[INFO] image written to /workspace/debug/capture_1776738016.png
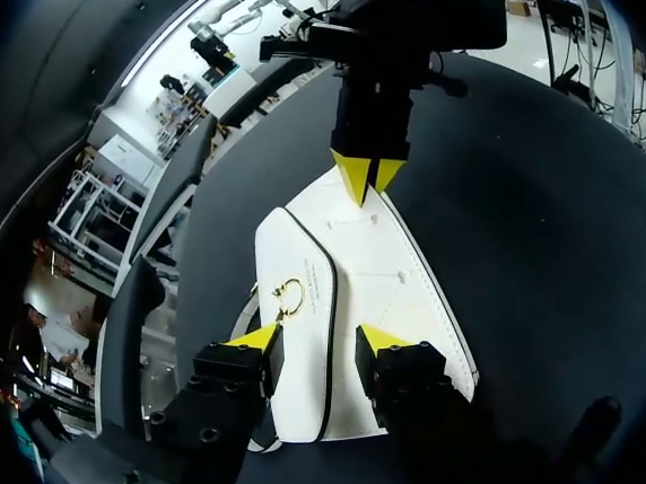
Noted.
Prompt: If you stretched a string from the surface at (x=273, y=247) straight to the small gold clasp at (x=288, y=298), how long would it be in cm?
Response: 5.5cm.

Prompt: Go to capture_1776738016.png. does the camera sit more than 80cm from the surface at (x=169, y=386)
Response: Yes.

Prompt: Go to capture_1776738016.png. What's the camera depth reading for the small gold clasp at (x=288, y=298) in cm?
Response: 16.4cm.

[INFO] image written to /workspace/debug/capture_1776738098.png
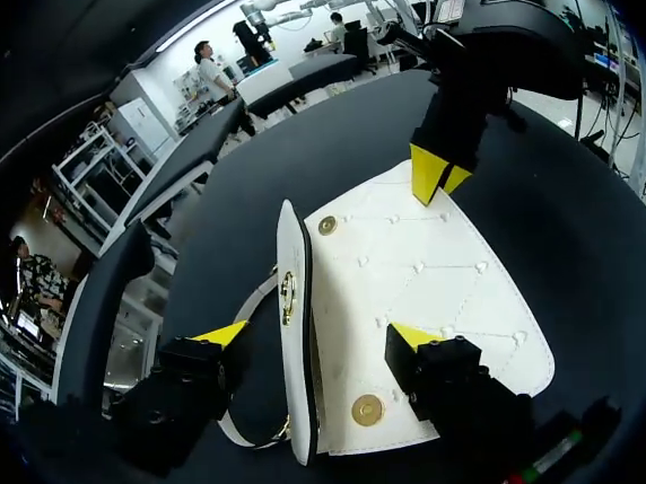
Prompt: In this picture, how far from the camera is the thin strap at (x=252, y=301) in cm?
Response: 25.1cm.

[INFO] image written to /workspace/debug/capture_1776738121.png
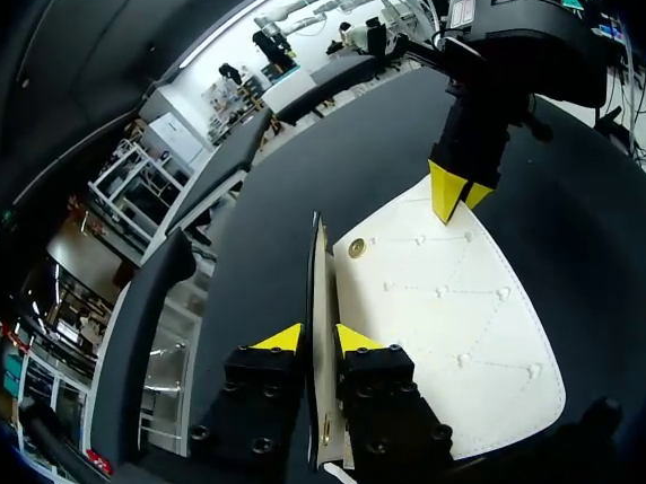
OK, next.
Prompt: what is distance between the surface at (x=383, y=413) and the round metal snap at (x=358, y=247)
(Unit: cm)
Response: 16.1cm.

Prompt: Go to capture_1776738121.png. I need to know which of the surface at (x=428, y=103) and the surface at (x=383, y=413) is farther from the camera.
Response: The surface at (x=428, y=103).

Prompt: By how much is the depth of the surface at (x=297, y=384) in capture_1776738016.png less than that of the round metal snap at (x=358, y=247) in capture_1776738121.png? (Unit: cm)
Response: 8.3cm.

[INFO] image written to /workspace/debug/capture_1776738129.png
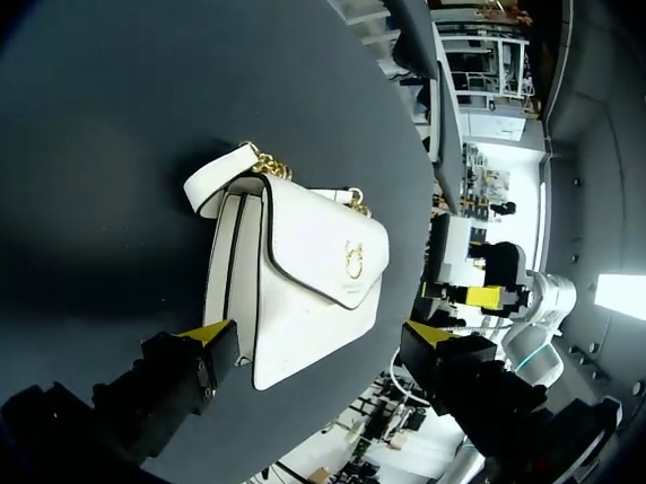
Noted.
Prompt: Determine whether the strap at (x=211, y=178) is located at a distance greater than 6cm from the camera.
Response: Yes.

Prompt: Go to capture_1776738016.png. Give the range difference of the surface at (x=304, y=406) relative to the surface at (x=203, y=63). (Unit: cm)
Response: -321.4cm.

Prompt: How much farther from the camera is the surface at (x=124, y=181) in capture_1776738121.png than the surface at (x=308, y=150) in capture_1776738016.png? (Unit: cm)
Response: 246.2cm.

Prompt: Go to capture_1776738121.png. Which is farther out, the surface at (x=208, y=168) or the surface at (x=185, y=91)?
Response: The surface at (x=185, y=91).

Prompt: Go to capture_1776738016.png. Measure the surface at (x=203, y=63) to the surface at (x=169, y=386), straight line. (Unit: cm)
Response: 523.9cm.

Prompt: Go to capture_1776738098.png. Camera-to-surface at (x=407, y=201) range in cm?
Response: 17.5cm.

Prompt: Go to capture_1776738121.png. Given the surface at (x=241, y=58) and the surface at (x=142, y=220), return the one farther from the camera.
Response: The surface at (x=241, y=58).

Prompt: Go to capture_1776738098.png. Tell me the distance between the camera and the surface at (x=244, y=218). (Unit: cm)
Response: 37.4cm.

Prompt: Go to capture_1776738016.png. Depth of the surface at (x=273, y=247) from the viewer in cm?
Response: 20.2cm.

